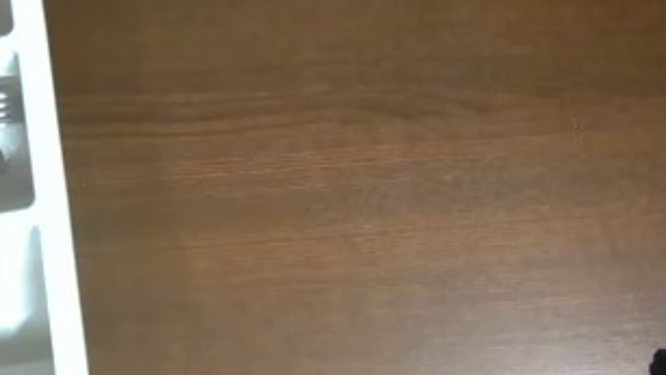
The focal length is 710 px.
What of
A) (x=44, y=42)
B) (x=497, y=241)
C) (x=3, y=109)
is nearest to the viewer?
(x=44, y=42)

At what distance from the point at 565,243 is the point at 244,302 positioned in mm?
213

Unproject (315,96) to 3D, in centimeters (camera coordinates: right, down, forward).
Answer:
(-1.2, -6.0, 46.1)

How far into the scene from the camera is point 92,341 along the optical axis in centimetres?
44.3

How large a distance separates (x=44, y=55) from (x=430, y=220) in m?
0.261

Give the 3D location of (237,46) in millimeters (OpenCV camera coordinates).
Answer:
(-63, -93, 457)

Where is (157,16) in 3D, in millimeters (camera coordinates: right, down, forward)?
(-116, -113, 452)

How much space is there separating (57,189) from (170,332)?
0.383 ft

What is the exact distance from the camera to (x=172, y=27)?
0.453 meters

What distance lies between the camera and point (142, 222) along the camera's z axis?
0.448m

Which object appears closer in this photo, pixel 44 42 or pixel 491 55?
pixel 44 42

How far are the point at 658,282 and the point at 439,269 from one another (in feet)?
0.483

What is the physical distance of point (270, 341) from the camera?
45.5cm

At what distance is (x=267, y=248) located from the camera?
45.6 cm

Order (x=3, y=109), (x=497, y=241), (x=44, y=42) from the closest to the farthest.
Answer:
(x=44, y=42)
(x=3, y=109)
(x=497, y=241)

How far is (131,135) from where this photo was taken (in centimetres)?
44.9

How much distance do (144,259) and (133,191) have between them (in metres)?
0.043

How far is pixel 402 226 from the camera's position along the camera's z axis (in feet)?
1.525

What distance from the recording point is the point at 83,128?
0.446m

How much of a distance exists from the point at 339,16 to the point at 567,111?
0.166 metres

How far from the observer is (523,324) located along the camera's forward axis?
47.1cm

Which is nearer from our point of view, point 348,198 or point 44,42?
point 44,42

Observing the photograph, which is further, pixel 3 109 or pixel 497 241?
pixel 497 241
